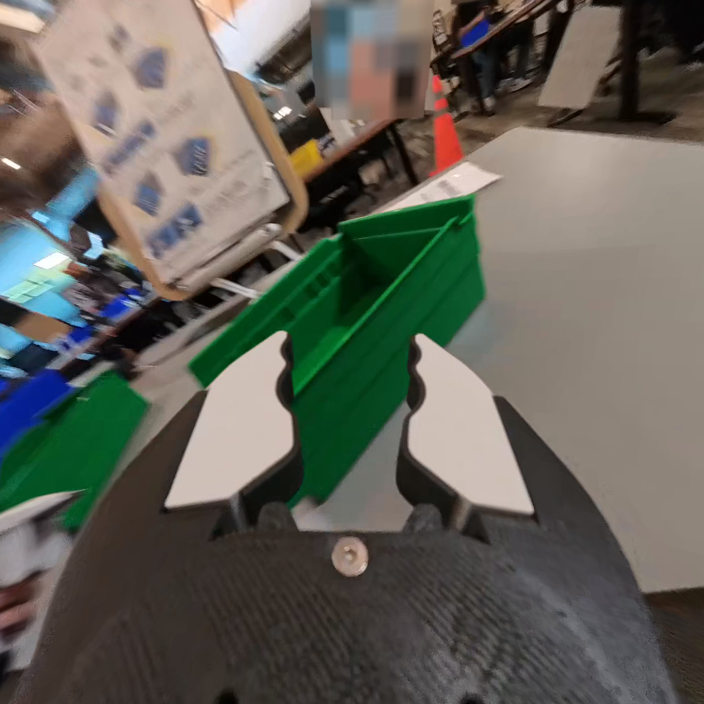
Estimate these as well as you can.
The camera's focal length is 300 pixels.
(1) Seen from the camera, which is farther off, the orange cone near [446, 133] or pixel [450, 174]?
Solution: orange cone near [446, 133]
(2) Please verify whether the lens is less than 90 centimetres from pixel [76, 503]. (Y/N)
Solution: Y
(3) How far into the scene is pixel [673, 155], counting from the camera? Answer in cm. Just the number.
Solution: 31.4
(4) Please report the distance between the lens and pixel [577, 236]. Answer in cm. Just the number.
Solution: 30.5
(5) Who's closer to the camera, pixel [61, 314] or pixel [670, 382]?
Solution: pixel [670, 382]
(6) I'm checking: pixel [65, 54] further than 23 centimetres from the camera? (Y/N)
Solution: Y
